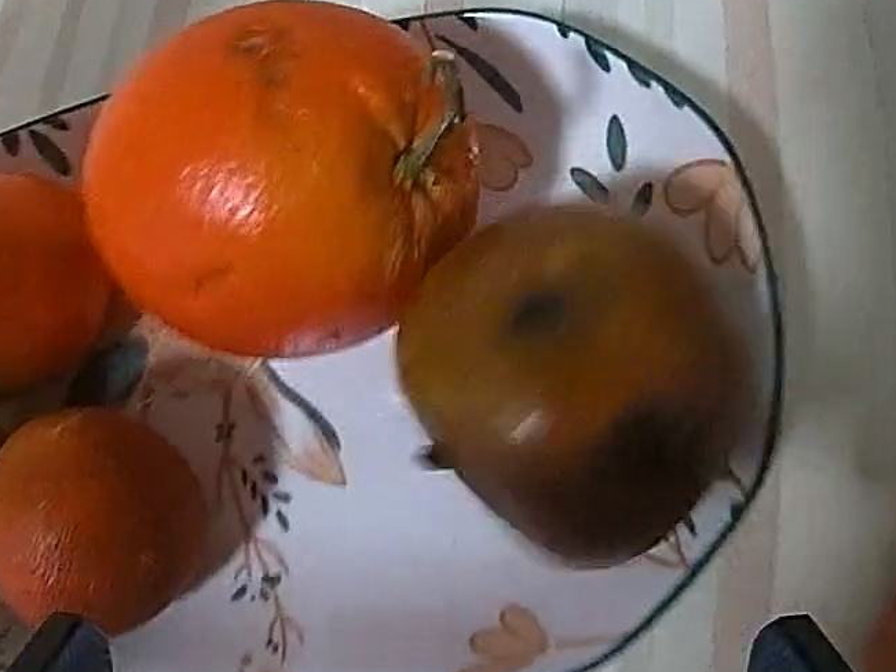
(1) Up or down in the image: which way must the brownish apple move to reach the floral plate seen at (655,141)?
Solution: up
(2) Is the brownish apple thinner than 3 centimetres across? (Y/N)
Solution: N
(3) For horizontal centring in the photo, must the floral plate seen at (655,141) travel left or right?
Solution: left
